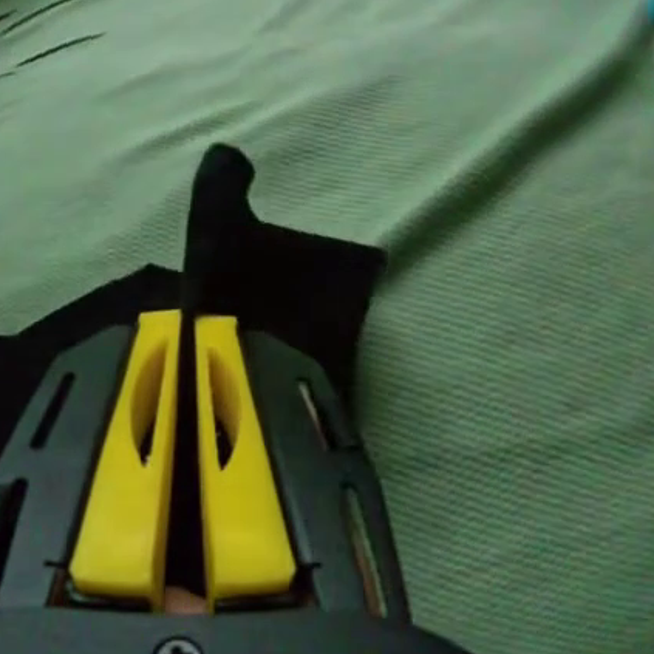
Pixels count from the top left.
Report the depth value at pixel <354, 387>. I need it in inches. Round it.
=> 14in
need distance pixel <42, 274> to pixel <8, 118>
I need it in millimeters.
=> 370mm
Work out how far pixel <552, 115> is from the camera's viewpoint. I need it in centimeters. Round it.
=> 41cm
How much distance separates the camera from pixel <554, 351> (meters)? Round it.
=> 0.34m
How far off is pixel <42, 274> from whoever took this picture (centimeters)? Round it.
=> 40cm
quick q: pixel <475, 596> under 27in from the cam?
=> yes
